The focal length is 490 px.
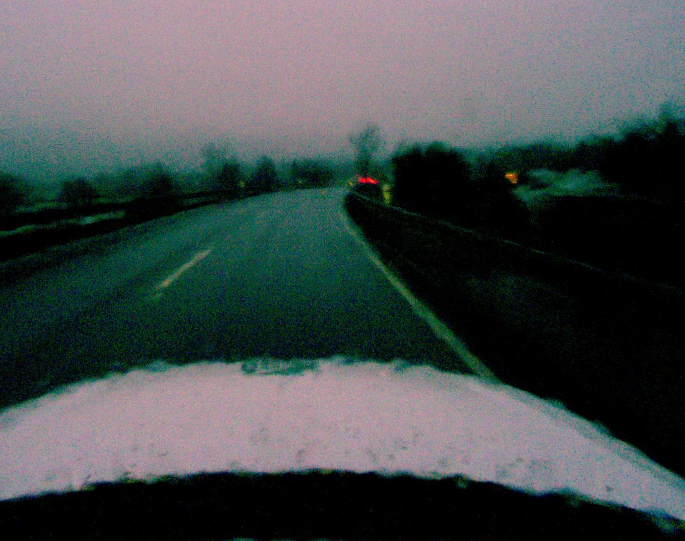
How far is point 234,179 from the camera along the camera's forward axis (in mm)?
35769

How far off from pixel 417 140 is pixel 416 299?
4173 centimetres

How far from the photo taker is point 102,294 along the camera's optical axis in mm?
5998

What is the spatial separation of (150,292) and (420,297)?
3.49 m

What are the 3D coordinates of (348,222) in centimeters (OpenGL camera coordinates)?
(17, 150, -1556)

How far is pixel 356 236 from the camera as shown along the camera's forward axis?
12.8 metres

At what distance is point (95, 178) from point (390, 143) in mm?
8814

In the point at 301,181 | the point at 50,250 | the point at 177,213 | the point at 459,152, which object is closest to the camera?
the point at 50,250

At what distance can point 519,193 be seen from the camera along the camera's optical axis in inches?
1652

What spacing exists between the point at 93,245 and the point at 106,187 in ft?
5.83

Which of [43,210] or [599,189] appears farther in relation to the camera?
[43,210]

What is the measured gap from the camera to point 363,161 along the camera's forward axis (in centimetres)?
1337

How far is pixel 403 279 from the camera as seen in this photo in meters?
7.20

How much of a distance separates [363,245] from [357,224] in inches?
215

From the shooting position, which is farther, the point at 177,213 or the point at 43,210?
the point at 177,213

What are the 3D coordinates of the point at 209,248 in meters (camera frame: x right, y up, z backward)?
(-2.80, 0.43, -10.10)

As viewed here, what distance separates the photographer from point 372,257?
9500 mm

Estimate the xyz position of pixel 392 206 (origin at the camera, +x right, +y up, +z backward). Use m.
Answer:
(1.36, 1.77, -13.73)

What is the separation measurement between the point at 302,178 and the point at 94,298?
186 feet

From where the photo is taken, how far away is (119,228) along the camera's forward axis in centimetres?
1335

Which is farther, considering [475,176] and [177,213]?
[475,176]

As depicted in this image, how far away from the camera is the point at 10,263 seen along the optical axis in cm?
812

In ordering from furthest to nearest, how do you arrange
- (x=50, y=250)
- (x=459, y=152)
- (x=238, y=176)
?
(x=459, y=152), (x=238, y=176), (x=50, y=250)
